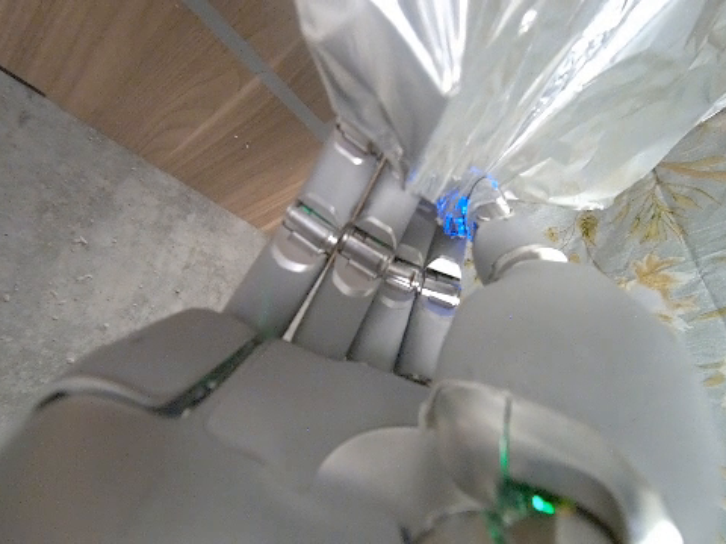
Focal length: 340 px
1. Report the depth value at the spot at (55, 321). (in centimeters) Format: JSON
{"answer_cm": 37.0}
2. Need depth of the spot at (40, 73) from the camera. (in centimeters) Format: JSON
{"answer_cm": 39.5}
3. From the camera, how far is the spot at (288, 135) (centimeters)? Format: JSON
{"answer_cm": 44.8}
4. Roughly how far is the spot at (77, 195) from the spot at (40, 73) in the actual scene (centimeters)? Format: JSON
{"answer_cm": 11.8}
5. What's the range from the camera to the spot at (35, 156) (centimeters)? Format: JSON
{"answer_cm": 39.9}
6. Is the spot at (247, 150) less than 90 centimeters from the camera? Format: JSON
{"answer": true}
